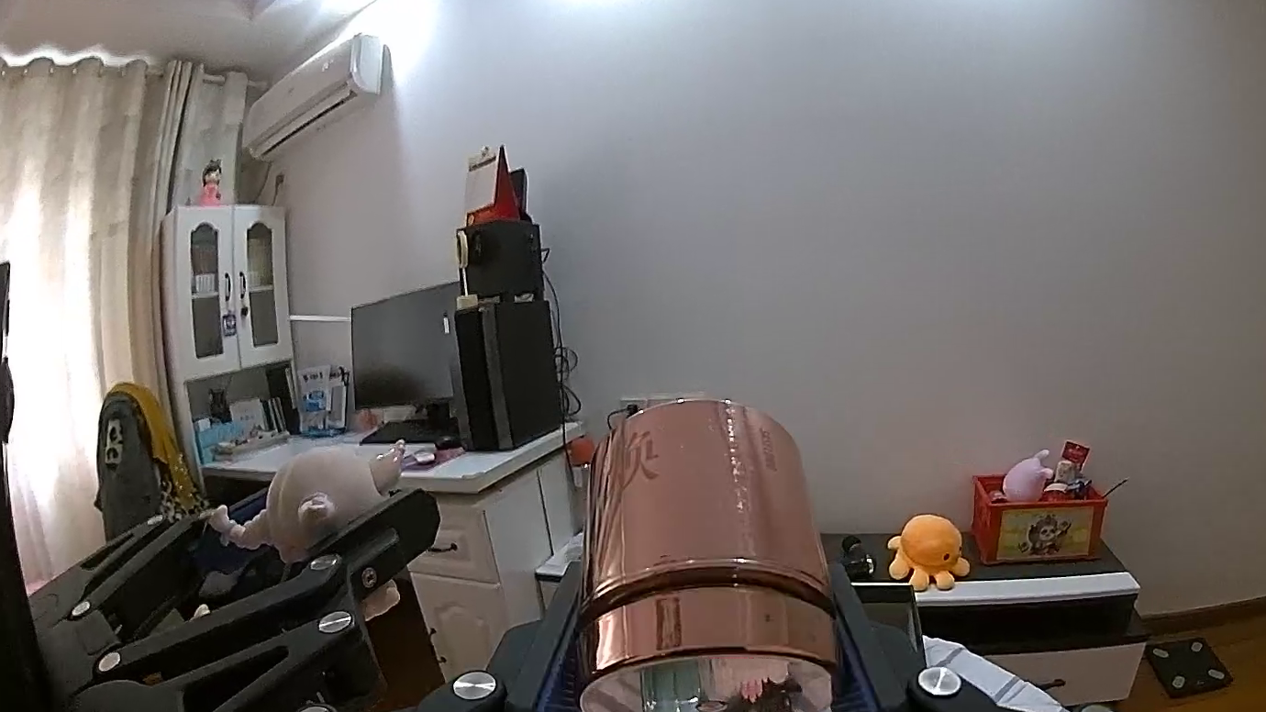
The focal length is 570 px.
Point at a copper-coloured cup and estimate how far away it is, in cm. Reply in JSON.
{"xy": [705, 600], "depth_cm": 8.0}
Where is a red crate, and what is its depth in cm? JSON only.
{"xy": [1061, 529], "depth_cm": 113.5}
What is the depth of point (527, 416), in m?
1.398
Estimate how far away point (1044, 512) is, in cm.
114.1
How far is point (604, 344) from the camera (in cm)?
156.4
